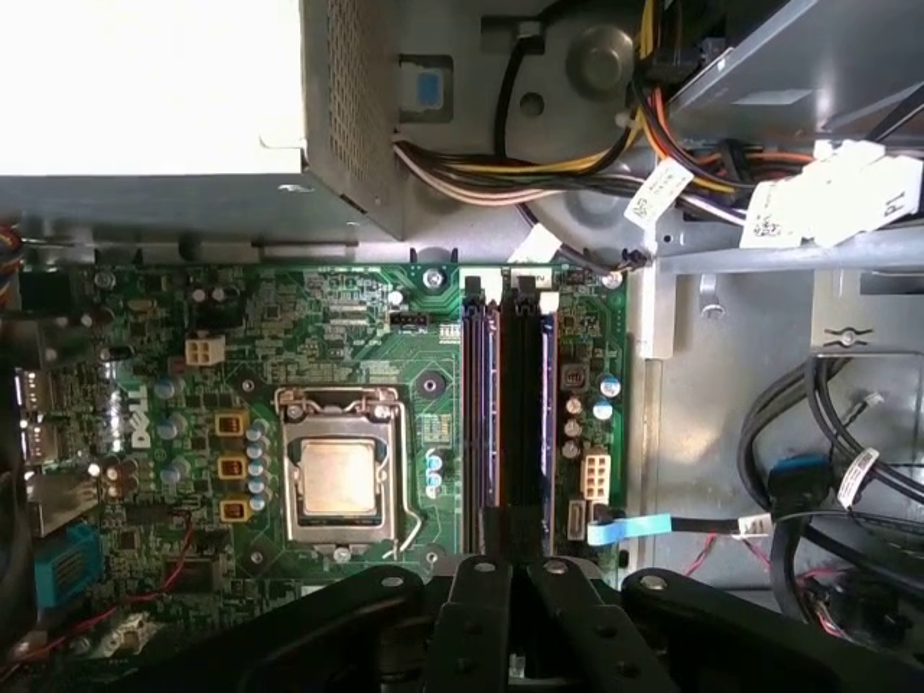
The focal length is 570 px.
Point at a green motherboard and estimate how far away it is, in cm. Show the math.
Location: (197, 381)
Edge pixels: (40, 471), (623, 456)
Size in pixels = √((623 - 40)² + (471 - 456)²) = 583 px
Real size ≈ 24.3 cm
Distance = focal length × real size / size in pixels = 570 × 24.3 / 583 = 23.8 cm
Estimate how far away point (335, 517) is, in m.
0.24
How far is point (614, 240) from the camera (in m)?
0.24
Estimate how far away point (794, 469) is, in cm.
24.9
